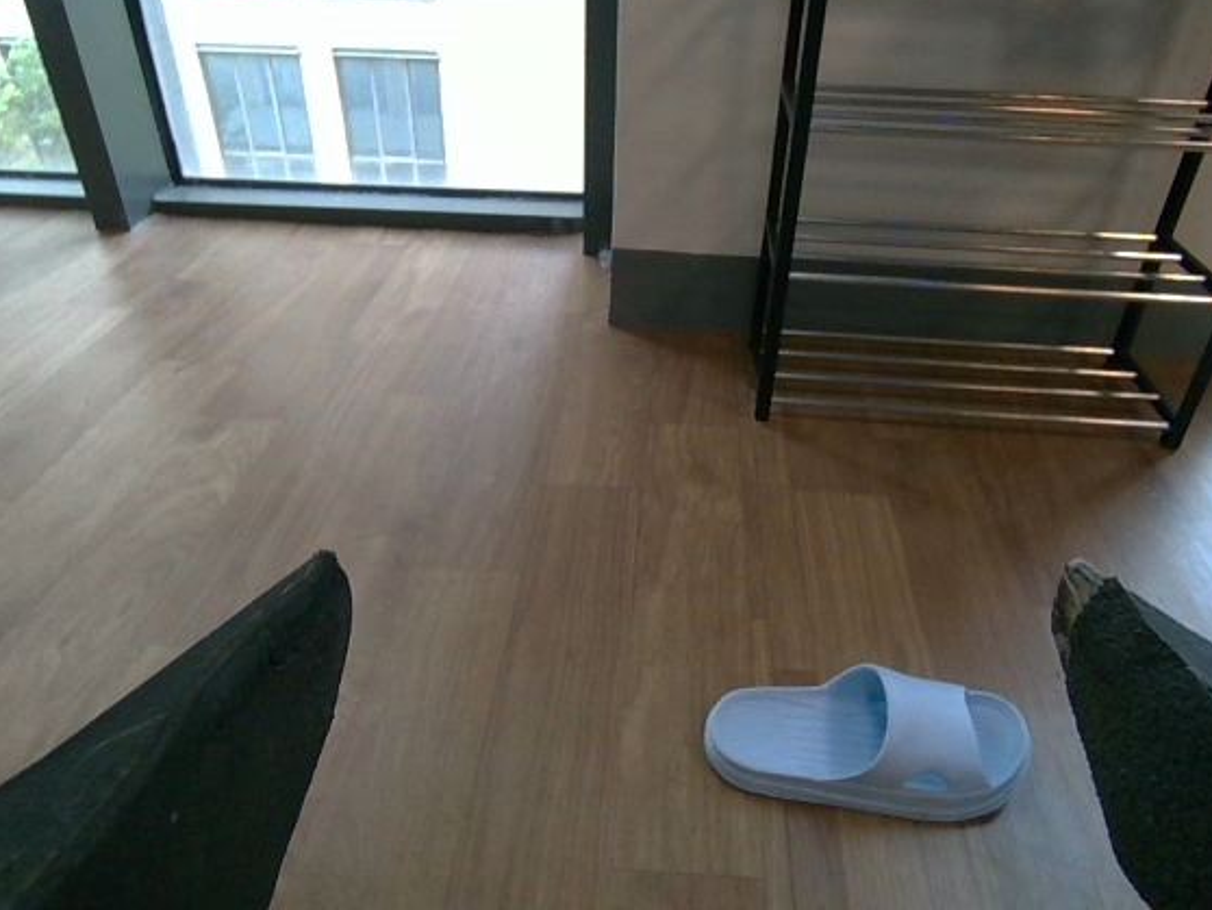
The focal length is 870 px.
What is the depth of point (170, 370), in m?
1.13
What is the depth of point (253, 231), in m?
1.56
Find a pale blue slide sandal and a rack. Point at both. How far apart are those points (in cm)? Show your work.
Pale blue slide sandal: at (885, 741), depth ~ 60.3 cm
Rack: at (1074, 387), depth ~ 110.1 cm
Gap in the image plane ~ 47.2 cm
Depth gap = 110.1 - 60.3 = 49.8 cm
Total distance = sqrt(gap in the image plane**2 + depth gap**2) = sqrt(47.2**2 + 49.8**2) = 68.6 cm
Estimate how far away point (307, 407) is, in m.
1.06
